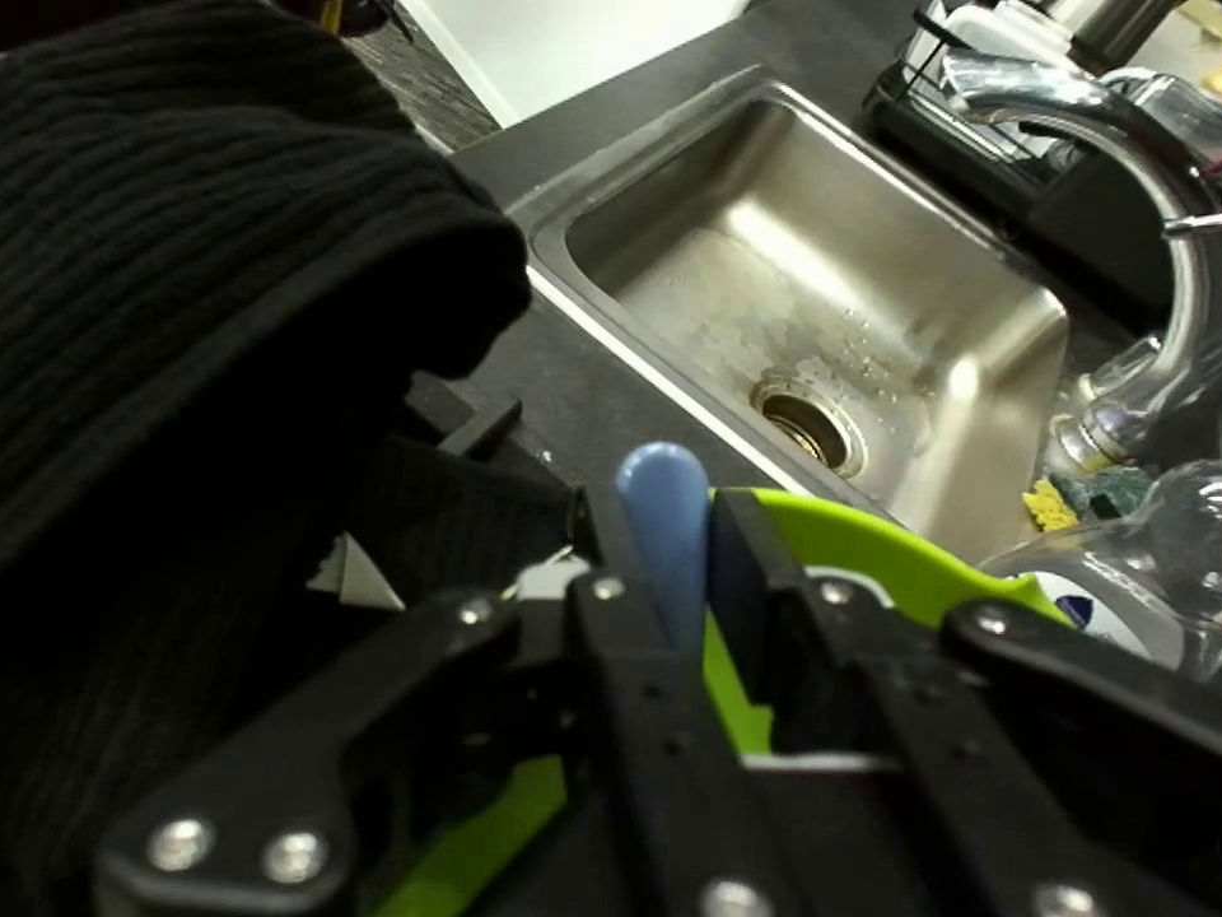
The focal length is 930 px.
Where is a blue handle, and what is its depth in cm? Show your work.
Position in the image: (667, 516)
Opposite edges: (651, 442), (702, 647)
Size in the image = √((702 − 651)² + (647 − 442)²) = 211 px
Physical size ≈ 3.6 cm
Depth = focal length × physical size / size in the image = 930 × 3.6 / 211 = 15.9 cm
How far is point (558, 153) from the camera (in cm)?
68.4
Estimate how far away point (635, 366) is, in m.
0.562
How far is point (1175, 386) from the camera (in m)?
0.645
